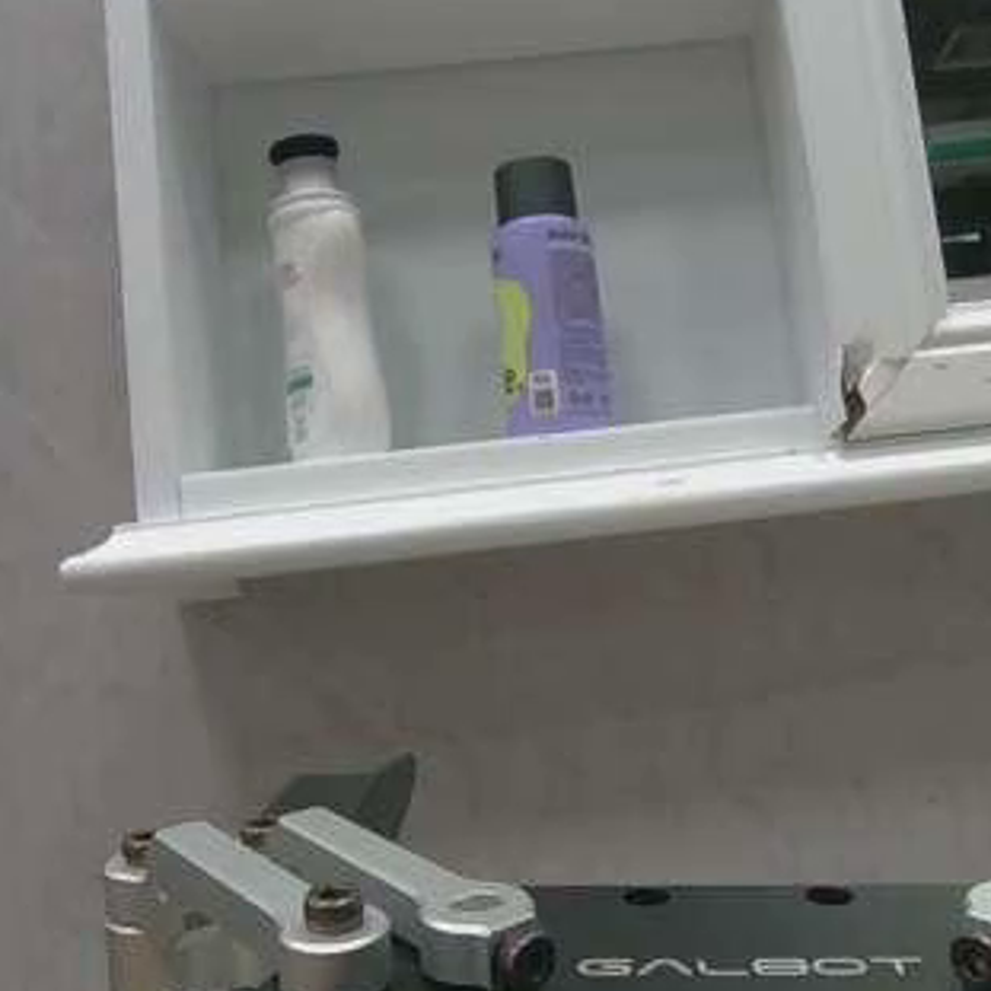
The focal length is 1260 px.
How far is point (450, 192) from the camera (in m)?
0.61
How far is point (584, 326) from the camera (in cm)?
51.8
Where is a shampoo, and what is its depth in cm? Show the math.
Position in the image: (549, 301)
Endpoints: (535, 156), (562, 432)
Size in pixels = √((562 - 535)² + (432 - 156)²) = 277 px
Real size ≈ 12.0 cm
Distance = focal length · real size / size in pixels = 1260 · 12.0 / 277 = 54.6 cm
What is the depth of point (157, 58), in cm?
52.0
